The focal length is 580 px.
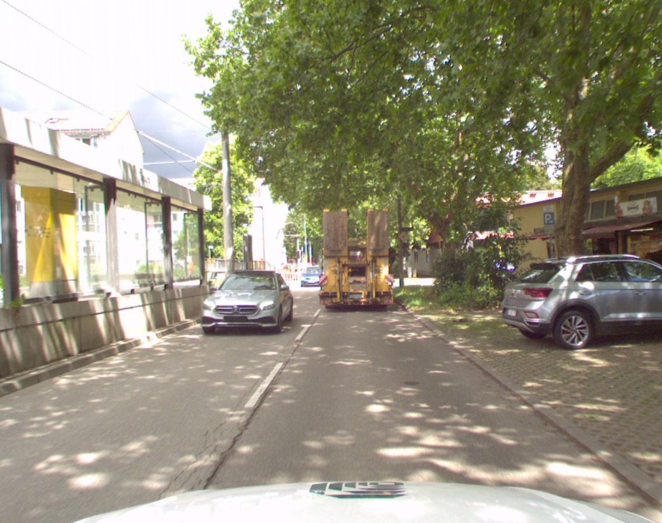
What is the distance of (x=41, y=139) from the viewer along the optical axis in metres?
8.95

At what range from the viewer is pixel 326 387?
7552 mm

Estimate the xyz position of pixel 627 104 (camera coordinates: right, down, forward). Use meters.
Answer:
(3.15, -1.64, 6.02)

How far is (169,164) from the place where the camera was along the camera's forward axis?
937 inches

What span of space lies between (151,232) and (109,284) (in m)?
2.77

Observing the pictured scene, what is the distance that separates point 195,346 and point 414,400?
6.22 meters

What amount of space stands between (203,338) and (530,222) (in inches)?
815

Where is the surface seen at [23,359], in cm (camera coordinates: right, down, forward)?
(-434, 137, 829)

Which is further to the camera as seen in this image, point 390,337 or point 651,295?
point 390,337

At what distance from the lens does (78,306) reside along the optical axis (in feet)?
32.8

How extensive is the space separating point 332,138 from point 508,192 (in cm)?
2059

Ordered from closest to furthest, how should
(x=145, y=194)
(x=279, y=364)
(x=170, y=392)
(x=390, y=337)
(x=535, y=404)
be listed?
(x=535, y=404), (x=170, y=392), (x=279, y=364), (x=390, y=337), (x=145, y=194)

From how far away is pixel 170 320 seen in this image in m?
15.0

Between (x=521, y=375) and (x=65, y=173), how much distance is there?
8.51 metres

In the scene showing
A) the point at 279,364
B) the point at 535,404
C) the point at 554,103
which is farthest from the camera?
the point at 279,364

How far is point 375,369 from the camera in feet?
28.5

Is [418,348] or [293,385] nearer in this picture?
[293,385]

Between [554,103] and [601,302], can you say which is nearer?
[554,103]

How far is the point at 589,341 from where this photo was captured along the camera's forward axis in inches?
361

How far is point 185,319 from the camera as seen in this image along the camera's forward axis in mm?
16217

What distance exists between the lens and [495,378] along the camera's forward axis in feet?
25.7

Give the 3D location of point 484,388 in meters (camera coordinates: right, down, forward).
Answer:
(1.96, 1.59, 7.26)

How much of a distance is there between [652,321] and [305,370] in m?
6.02
